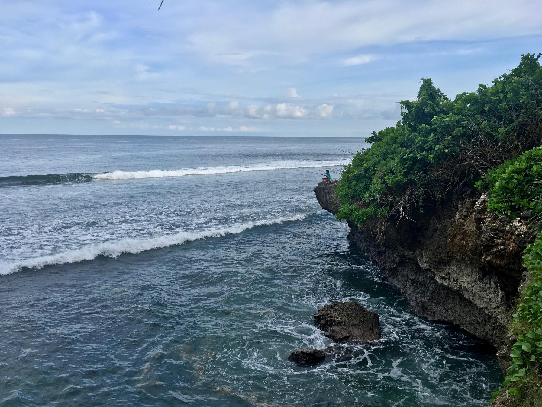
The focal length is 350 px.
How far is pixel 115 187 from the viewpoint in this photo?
3406 cm

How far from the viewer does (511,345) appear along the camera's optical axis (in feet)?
20.4

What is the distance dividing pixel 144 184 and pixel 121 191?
4494mm

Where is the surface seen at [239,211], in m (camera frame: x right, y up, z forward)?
(-2.26, -0.60, 25.38)

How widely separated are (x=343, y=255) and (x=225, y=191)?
18.1m

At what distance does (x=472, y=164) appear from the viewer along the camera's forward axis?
33.8 feet

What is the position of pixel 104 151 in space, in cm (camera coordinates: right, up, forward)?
(-3669, 1137, 7756)

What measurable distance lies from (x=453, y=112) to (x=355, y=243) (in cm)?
901

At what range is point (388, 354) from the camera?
9711 mm

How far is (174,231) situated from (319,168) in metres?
38.8

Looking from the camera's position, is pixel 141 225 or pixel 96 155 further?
pixel 96 155

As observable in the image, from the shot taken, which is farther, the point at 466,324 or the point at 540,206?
the point at 466,324

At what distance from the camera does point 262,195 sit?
31.8 metres

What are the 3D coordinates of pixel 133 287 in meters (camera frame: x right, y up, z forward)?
(-5.44, -3.33, 13.92)

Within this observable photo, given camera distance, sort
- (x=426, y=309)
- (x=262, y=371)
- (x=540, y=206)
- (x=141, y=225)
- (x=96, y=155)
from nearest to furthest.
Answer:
(x=540, y=206), (x=262, y=371), (x=426, y=309), (x=141, y=225), (x=96, y=155)

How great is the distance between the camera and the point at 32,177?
3681 centimetres

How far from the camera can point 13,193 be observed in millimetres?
30438

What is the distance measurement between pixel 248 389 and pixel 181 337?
10.1 ft

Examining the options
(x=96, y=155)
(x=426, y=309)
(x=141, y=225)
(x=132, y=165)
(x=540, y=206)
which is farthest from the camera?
(x=96, y=155)

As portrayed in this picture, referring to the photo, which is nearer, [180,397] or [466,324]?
[180,397]

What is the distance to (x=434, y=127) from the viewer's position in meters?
11.4

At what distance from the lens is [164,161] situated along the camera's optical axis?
58906 millimetres

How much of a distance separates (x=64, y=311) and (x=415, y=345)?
1139 centimetres
